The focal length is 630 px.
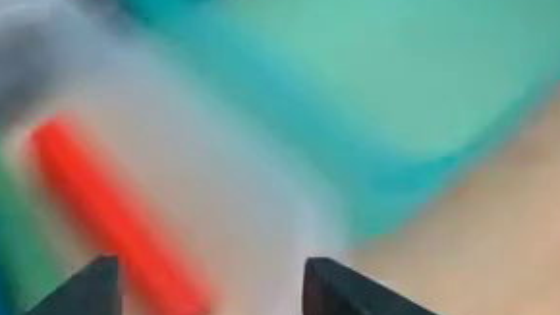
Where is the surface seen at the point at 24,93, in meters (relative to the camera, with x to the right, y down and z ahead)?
(-0.087, -0.022, 0.203)

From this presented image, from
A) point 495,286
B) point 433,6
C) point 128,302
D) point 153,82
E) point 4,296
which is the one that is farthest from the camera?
point 433,6

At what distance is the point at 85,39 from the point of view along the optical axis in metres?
0.172

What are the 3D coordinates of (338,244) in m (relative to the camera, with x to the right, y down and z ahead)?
(0.018, 0.028, 0.205)

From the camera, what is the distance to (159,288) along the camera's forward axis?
0.547 feet

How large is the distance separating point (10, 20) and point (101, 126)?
2.04 inches

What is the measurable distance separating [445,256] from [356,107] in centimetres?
6.0

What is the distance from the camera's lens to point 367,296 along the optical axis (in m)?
0.090

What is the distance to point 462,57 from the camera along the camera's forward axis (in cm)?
25.1

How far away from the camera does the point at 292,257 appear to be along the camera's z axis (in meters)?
0.200

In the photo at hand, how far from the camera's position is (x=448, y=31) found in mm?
257

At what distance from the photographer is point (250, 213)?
0.205m

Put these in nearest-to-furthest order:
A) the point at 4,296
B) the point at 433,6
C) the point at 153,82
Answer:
the point at 4,296 < the point at 153,82 < the point at 433,6

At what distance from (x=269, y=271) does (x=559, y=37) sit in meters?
0.148

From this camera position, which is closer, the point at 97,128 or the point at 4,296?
the point at 4,296

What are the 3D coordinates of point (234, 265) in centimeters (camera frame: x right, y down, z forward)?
(-1.5, 3.4, 19.5)

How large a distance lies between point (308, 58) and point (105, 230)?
107mm

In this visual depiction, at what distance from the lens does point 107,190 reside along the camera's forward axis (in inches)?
7.02

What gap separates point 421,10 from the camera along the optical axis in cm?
26.1

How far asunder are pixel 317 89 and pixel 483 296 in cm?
8.8

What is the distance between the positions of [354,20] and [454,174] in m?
0.073

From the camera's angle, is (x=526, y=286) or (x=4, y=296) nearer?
(x=4, y=296)

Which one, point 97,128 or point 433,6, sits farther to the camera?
point 433,6
